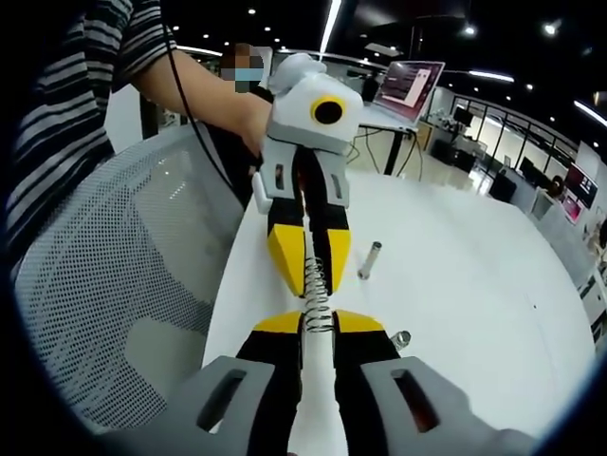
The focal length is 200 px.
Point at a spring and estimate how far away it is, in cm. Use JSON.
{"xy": [319, 318], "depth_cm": 12.1}
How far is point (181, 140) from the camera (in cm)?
21.0
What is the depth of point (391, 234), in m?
0.336
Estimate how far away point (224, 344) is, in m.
0.163
